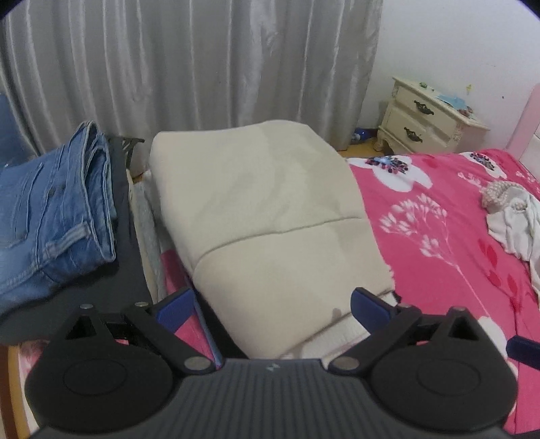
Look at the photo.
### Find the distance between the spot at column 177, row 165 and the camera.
272 millimetres.

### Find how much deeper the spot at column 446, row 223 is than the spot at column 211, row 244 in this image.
277 millimetres.

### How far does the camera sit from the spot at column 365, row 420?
40 millimetres.

